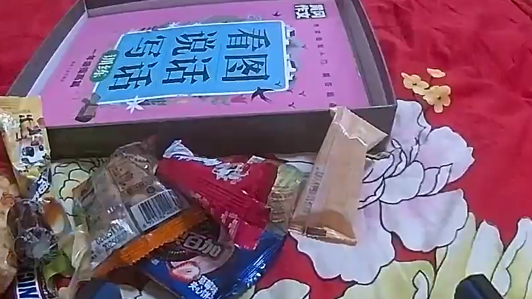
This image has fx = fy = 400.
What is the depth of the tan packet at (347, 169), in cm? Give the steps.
True span ≈ 7.1 cm
Edges: (323, 231), (366, 121)
Span in the image = √((366 − 323)² + (231 − 121)²) = 118 px
Depth = focal length × true span / span in the image = 400 × 7.1 / 118 = 24.1 cm
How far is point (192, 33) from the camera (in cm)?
37.0
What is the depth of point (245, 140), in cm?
26.1
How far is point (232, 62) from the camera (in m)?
0.334
